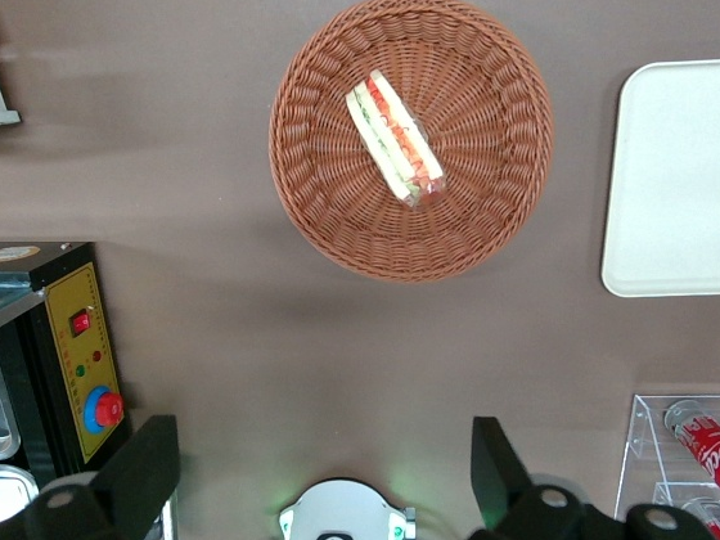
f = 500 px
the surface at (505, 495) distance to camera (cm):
11.3
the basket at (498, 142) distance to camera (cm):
54.4
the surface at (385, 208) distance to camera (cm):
58.0
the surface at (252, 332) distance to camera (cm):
66.0
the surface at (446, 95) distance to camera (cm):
53.1
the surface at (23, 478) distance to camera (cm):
59.9
